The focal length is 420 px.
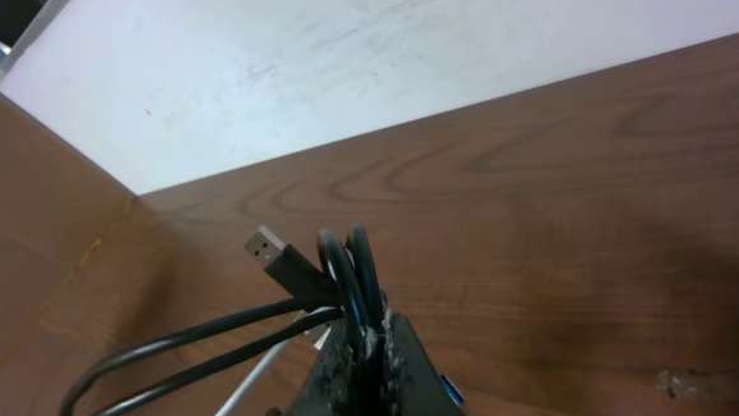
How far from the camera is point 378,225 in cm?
44.7

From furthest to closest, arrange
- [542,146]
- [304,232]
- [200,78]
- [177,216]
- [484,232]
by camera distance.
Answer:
[177,216] > [200,78] > [304,232] > [542,146] > [484,232]

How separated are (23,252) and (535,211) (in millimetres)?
993

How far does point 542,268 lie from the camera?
0.313 m

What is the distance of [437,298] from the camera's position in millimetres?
347

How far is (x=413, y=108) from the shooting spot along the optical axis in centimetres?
53.2

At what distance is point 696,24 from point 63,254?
1.131 metres

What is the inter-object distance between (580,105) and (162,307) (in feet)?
1.913

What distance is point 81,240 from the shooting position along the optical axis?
92.8 cm

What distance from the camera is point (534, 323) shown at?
0.290 meters

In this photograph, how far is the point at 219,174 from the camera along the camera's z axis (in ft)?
2.606

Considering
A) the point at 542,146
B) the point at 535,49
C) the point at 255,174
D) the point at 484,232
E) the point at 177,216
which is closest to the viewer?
the point at 484,232

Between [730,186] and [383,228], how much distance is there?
28.0cm

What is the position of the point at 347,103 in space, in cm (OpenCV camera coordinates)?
(-3.0, -14.2, 56.0)

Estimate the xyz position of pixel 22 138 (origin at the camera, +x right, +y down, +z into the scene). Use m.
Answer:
(-0.735, -0.146, 0.859)

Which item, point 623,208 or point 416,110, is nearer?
point 623,208

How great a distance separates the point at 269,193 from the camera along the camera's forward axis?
0.634 meters

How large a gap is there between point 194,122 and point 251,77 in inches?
7.38

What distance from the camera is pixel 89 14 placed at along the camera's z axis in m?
0.585

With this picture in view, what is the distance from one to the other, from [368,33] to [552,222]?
29.0 centimetres

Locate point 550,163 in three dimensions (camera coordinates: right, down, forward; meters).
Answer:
(0.162, -0.040, 0.375)

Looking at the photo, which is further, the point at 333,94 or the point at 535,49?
the point at 333,94
